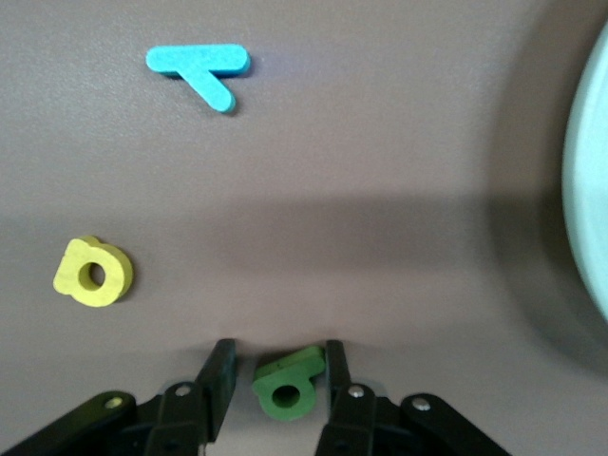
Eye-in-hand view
required lateral move for the mint-green plate @ 585,154 = right
Hand cam up/down from the tool axis for the mint-green plate @ 585,154 = up
